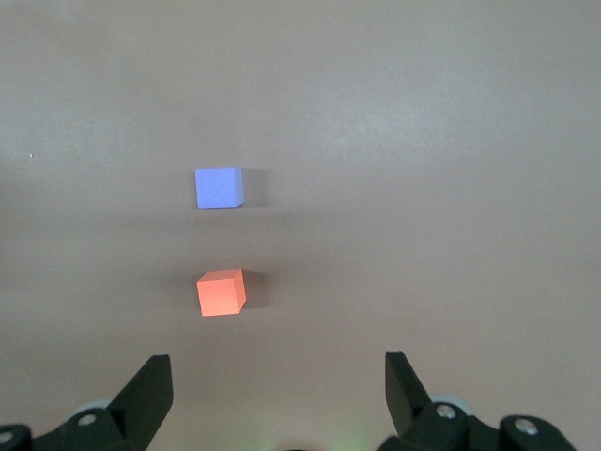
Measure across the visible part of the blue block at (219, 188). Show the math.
Physical size ≈ 5.9 cm
Opposite edges: (218, 169), (220, 207)
Size in pixels = √((220 - 218)² + (207 - 169)²) = 38 px
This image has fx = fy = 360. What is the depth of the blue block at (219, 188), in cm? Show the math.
Depth = focal length × physical size / size in pixels = 360 × 5.9 / 38 = 55.9 cm
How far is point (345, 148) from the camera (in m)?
0.601
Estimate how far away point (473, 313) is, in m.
0.642
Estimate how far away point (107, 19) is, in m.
0.582
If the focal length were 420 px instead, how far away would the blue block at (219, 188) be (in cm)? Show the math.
Depth = focal length × physical size / size in pixels = 420 × 5.9 / 38 = 65.2 cm
